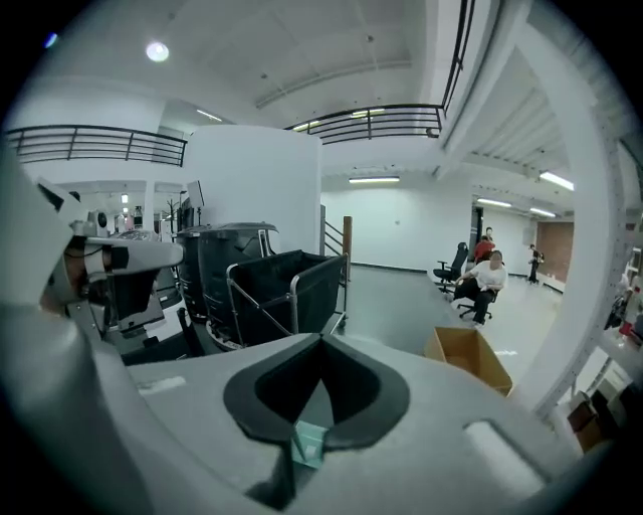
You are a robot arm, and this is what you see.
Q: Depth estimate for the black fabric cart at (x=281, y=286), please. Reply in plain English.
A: The image puts the black fabric cart at (x=281, y=286) at a depth of 0.70 meters.
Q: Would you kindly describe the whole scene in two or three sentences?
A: This is a fisheye view of a bright, white-walled indoor space with black railings along an upper level. A dark gripper is in the foreground with something teal between its jaws, and behind it are a black fabric cart, large black bins and an open cardboard box. A person in a white top sits on an office chair to the right, with other people further back.
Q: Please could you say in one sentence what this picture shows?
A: The picture shows a wide-angle view past a dark gripper into a large white room with a black cart, black bins, an open cardboard box and several people in the background.
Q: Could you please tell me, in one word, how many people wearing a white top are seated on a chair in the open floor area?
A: One
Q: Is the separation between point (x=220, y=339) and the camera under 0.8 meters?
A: No
